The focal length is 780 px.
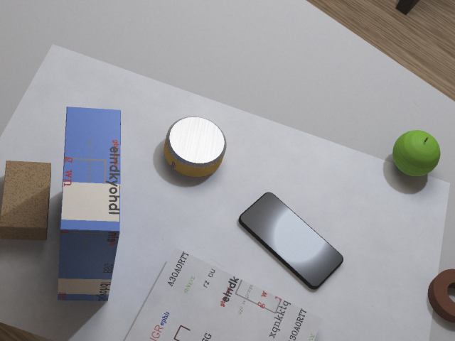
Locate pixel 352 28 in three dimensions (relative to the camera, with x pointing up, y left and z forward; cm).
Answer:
(39.5, -34.6, 215.6)

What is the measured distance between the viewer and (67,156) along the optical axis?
84.4 centimetres

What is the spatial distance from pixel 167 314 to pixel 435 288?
36.7cm

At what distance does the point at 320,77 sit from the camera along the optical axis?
1232 millimetres

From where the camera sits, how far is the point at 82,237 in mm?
815

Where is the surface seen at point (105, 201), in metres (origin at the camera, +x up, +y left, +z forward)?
(-0.033, 0.129, 0.825)

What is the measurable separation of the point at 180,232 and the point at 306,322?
0.204m

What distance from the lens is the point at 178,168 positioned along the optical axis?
1.075 m

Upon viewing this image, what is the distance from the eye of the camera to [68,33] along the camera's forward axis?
1179 millimetres

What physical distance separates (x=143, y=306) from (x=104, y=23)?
0.475 metres

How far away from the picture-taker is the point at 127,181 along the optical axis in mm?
1063

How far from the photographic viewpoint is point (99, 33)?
1.190m

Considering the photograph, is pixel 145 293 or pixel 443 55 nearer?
pixel 145 293

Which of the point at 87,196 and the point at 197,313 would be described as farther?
the point at 197,313

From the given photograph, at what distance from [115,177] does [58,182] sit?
0.225m

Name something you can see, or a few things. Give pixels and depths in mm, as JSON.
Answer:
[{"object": "box", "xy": [89, 204], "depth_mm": 819}, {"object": "phone", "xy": [291, 240], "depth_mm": 1055}]

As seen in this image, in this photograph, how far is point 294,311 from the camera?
3.239 feet

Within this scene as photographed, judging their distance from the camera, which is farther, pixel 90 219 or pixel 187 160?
pixel 187 160
